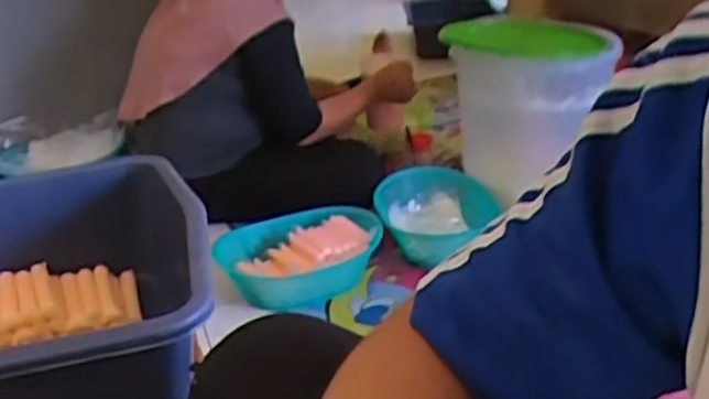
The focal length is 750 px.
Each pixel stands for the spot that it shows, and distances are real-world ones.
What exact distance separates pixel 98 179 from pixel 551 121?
97.6cm

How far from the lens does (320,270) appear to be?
1.35 m

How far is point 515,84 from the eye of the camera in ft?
5.18

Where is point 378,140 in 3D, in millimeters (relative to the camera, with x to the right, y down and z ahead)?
(67, -166, 2129)

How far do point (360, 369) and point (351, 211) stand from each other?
3.746 feet

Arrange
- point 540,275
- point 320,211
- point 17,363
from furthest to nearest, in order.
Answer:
point 320,211 > point 17,363 > point 540,275

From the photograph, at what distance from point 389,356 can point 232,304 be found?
37.42 inches

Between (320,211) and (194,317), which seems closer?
(194,317)

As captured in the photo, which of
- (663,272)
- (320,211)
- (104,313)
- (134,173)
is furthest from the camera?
(320,211)

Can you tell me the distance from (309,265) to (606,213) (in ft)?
3.51

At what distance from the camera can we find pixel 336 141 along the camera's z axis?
1.92m

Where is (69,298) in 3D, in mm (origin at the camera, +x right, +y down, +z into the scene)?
(-338, 117, 897)

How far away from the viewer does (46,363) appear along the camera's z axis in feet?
1.78

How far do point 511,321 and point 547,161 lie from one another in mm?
1245

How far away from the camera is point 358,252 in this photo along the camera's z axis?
144.1cm

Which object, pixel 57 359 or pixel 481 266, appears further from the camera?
pixel 57 359

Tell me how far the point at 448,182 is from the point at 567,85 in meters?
0.33

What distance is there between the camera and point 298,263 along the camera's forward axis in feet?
4.44

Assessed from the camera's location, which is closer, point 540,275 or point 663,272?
point 663,272

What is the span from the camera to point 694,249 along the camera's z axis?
0.29 m

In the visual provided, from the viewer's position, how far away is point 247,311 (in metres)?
1.35

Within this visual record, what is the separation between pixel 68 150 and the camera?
2.29m

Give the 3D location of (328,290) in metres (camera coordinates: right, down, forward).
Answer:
(-0.048, 0.169, 1.403)
